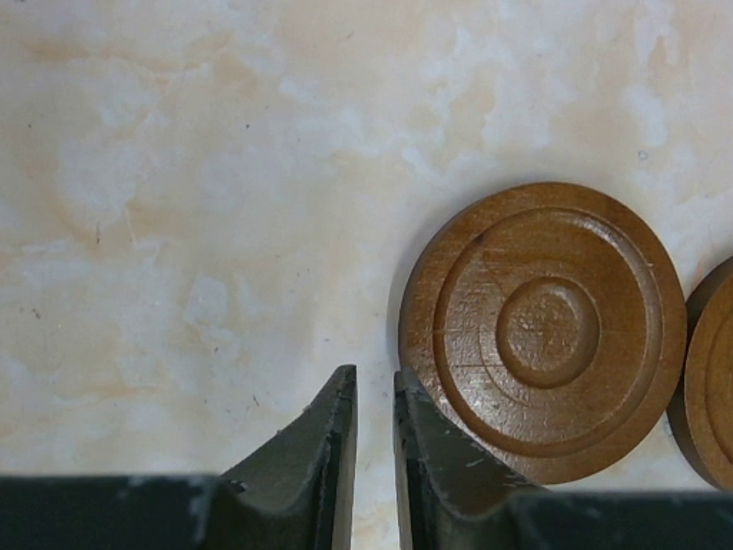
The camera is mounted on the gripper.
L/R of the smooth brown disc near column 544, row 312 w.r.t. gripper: right
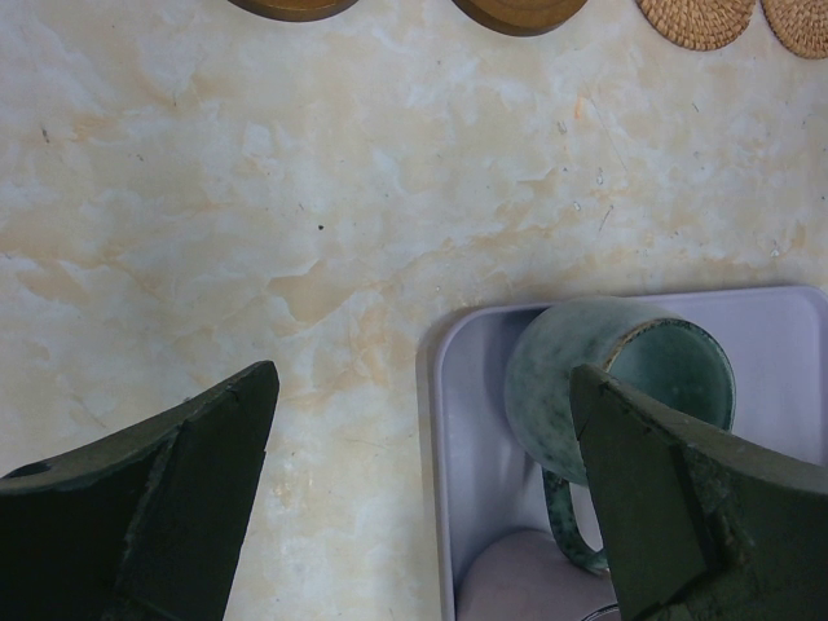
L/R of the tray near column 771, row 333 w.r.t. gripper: right
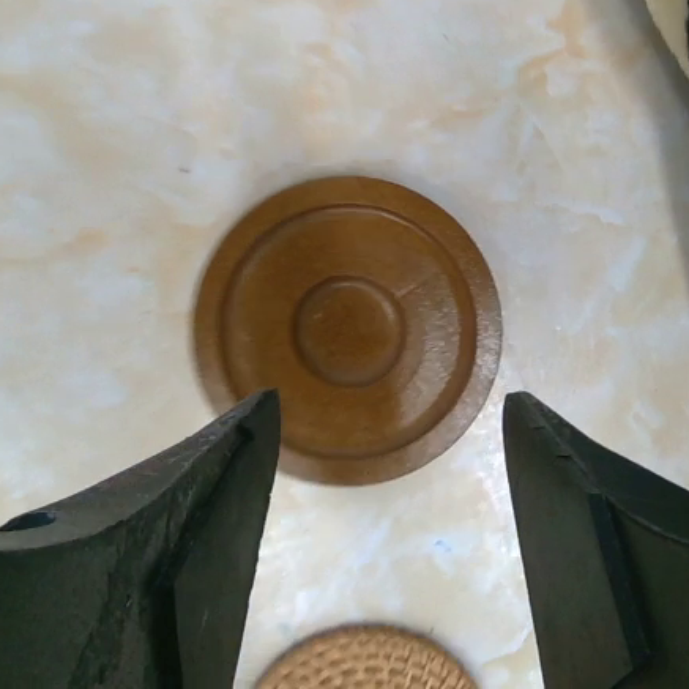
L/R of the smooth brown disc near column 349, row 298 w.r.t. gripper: left
